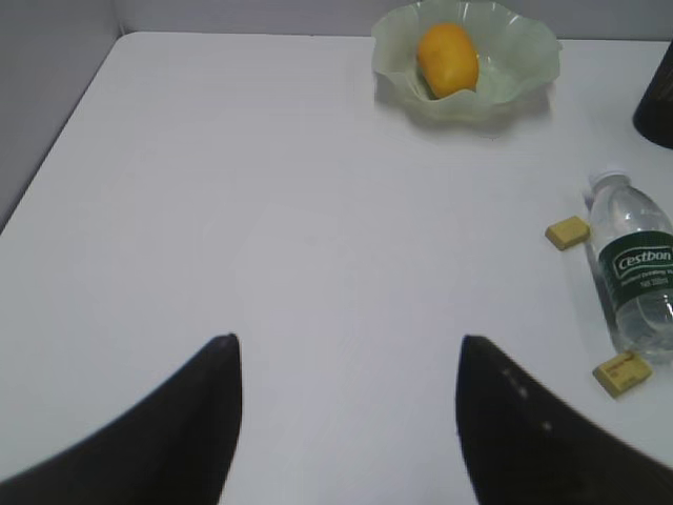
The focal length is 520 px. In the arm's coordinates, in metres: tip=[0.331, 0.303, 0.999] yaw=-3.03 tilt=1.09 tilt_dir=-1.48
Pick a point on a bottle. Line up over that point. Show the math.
Bottle: pixel (632, 230)
Where the gripper would land: below the image
Gap right in the image ≈ 0.226 m
Gap up in the image ≈ 0.208 m
Image right, in the arm's axes = (cos(yaw), sin(yaw)) = (cos(-3.03), sin(-3.03)) = (-0.994, -0.111)
Image up, in the arm's axes = (-sin(yaw), cos(yaw)) = (0.111, -0.994)
Move = gap right × image right + gap up × image up = 0.226 × (-0.994, -0.111) + 0.208 × (0.111, -0.994) = (-0.202, -0.232) m
New position = tip + move = (0.331, 0.303) + (-0.202, -0.232) = (0.129, 0.071) m
Length of the move = √((-0.202)² + (-0.232)²) = 0.308 m
Lined up before the move (within 0.02 m)? 0.308 ≥ 0.02, so no
